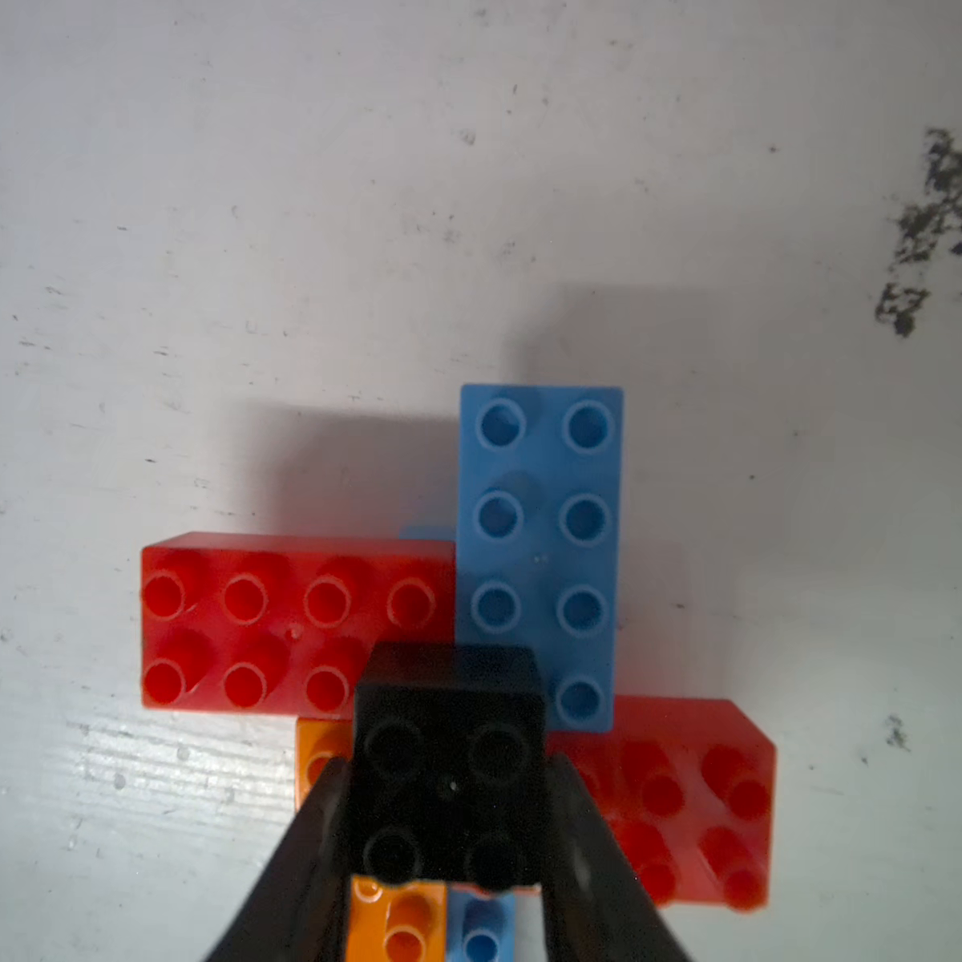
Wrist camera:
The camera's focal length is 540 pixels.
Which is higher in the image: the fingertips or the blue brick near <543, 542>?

The blue brick near <543, 542> is higher in the image.

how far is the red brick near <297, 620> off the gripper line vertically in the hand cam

Looks like 1.5 cm up.

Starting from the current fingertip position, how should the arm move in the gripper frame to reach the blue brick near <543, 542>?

Estimate: 1.8 cm to the right, 3.2 cm up and 2.4 cm forward.

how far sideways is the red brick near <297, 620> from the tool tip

Looks like 3.1 cm to the left.

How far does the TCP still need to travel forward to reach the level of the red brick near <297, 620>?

2.3 cm.

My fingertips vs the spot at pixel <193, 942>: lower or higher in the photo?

The fingertips are higher in the photo.

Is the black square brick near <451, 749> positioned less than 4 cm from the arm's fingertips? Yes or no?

yes

